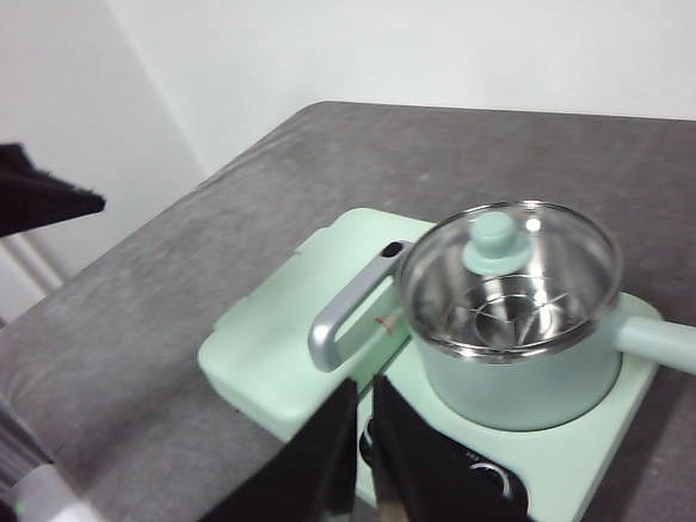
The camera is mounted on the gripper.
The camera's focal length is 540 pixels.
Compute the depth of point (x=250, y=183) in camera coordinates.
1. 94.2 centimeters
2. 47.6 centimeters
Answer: 1
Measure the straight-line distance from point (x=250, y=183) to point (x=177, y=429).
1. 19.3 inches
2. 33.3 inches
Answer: 1
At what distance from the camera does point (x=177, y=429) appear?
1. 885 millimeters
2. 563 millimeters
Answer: 2
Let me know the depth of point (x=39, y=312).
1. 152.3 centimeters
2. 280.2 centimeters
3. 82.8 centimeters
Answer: 3
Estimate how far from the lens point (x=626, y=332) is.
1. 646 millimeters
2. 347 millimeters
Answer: 2
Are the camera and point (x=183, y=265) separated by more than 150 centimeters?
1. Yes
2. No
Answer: 2
